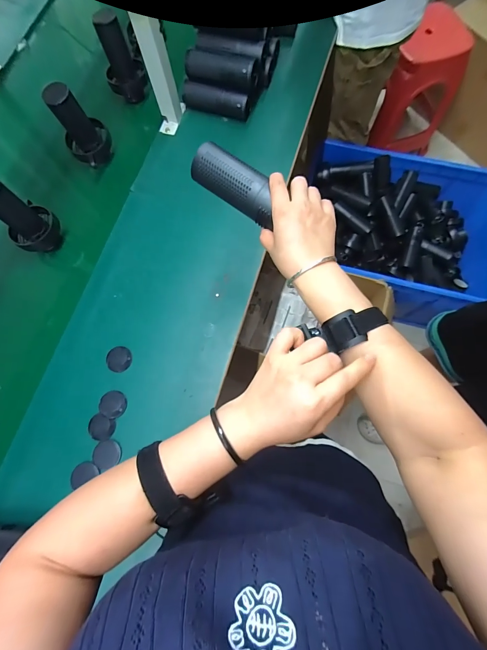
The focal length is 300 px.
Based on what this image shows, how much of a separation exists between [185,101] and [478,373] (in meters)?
0.95

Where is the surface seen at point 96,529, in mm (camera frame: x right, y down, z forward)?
(-120, 166, 243)

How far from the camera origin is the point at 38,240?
638mm

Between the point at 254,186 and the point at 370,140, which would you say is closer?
the point at 254,186

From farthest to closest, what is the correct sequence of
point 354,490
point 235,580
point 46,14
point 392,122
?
point 392,122 → point 46,14 → point 354,490 → point 235,580

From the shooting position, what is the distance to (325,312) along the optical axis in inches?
12.16

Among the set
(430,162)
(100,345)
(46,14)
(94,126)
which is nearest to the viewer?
(100,345)

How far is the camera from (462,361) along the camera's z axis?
0.75m

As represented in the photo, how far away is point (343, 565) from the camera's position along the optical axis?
6.86 inches

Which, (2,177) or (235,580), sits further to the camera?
(2,177)

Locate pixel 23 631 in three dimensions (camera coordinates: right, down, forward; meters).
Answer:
(-0.140, 0.195, 0.190)

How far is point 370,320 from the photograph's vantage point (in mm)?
297

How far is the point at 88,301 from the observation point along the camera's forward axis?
0.62m

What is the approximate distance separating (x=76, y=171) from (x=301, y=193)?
1067 mm

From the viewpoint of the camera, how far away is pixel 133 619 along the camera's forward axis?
0.529 feet

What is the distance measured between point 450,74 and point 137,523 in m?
1.88

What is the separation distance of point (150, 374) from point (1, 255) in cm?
54.3

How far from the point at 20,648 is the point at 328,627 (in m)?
0.19

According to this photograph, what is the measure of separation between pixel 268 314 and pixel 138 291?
55.8 cm

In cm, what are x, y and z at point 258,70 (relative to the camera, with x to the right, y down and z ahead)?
(3.6, -59.9, 70.2)

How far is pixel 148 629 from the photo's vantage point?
15.5cm

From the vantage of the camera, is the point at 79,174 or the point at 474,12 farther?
the point at 474,12

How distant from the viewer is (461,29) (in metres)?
1.17
